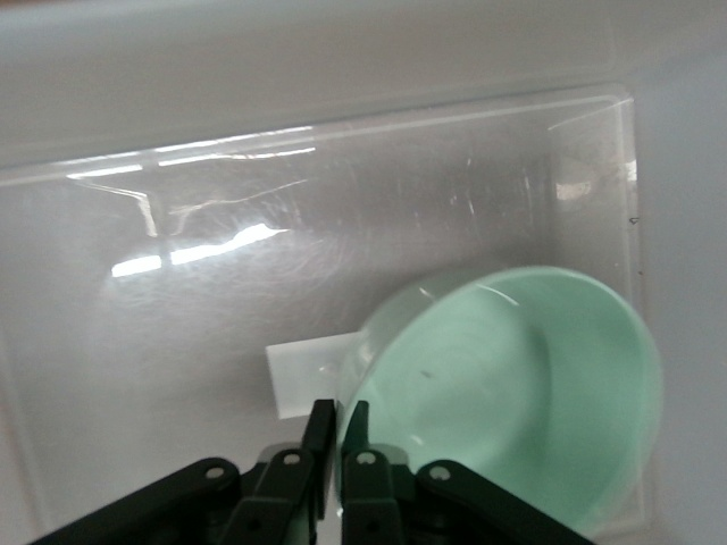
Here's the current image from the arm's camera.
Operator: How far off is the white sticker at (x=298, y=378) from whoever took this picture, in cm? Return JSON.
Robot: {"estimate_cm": 20.1}
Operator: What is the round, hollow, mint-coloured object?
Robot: A cup or bowl
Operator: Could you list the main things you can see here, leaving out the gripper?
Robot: A cup or bowl, a clear plastic bin, a white rectangle
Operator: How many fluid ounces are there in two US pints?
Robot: Two US pints make 32 US fluid ounces.
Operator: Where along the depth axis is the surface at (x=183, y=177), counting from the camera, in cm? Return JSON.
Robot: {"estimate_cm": 18.5}
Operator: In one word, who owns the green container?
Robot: Unknown
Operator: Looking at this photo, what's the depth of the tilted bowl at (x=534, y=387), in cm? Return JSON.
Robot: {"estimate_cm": 19.6}
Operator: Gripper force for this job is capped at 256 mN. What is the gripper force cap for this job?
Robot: The gripper force is capped at 256 mN.
